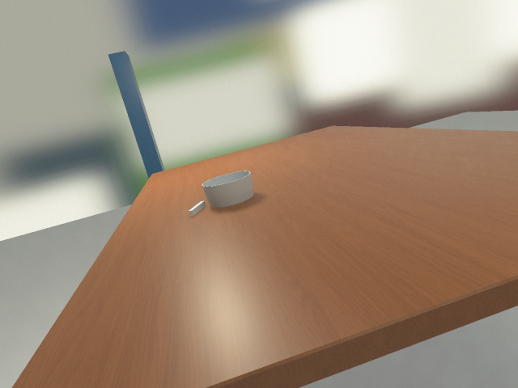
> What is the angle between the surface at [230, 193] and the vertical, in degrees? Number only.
5
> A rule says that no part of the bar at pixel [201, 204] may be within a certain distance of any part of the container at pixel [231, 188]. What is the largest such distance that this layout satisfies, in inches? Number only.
0.3
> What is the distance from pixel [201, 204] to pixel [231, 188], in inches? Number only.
3.5
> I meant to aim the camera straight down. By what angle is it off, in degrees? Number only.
76
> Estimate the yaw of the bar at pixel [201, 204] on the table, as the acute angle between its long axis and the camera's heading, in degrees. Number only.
20
